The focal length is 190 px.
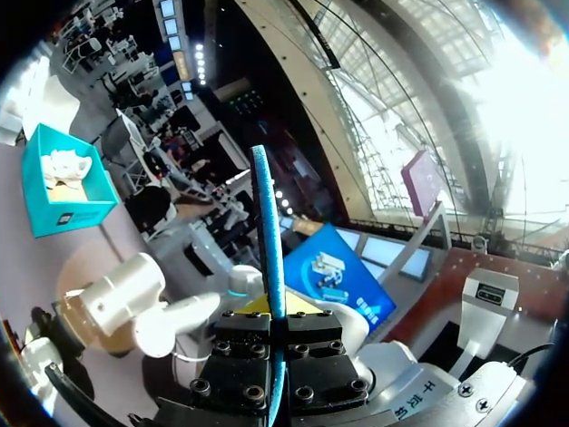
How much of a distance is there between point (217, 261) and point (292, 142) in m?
4.265

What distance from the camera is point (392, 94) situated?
314.5 centimetres

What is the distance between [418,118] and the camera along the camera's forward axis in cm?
293.6

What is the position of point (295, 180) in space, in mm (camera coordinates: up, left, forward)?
(939, -314, 5471)

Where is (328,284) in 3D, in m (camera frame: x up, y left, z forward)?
(-0.581, -0.361, 1.481)

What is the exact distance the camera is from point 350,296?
143.8cm

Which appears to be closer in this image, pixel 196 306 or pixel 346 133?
pixel 196 306

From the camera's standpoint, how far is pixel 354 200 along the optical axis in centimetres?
554.2

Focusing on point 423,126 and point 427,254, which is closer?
point 427,254

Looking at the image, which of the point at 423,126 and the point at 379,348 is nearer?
the point at 379,348

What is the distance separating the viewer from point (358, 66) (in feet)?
10.846

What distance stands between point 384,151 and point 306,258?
421.1cm

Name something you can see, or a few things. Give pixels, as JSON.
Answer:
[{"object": "insole", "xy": [269, 233]}]

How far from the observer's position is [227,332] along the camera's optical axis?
0.233 ft

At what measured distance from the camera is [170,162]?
9.325 feet

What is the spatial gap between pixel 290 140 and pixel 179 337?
214.15 inches

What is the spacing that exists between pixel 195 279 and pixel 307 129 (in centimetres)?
481.5

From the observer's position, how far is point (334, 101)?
4448mm
